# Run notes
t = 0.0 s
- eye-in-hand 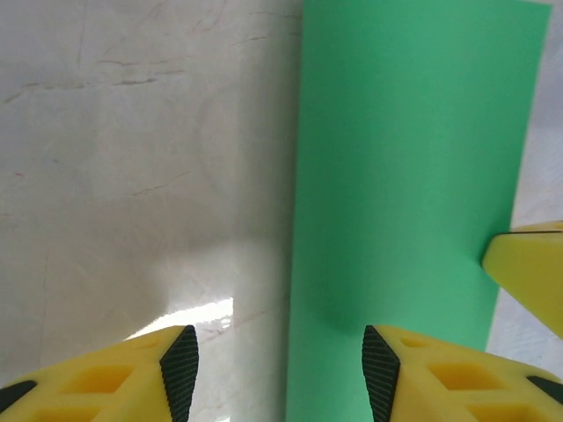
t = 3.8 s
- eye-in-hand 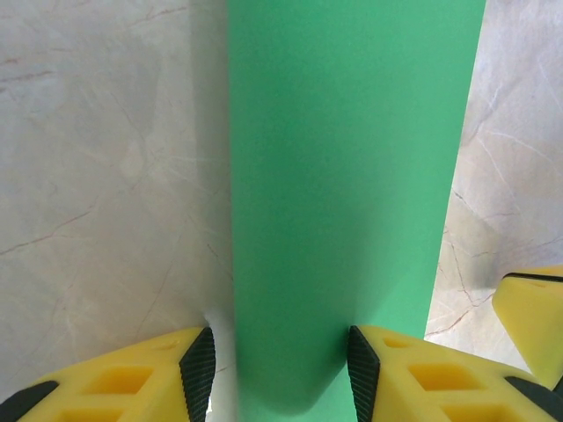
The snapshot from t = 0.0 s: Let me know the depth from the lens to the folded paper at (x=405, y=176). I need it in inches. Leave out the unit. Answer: 4.2
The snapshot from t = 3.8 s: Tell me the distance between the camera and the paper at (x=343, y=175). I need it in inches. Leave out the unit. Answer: 3.7
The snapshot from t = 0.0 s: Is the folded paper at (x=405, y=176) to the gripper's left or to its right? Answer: right
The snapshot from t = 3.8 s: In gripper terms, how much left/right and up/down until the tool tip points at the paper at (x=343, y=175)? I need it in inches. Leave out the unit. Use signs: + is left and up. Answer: (-0.7, +1.6)
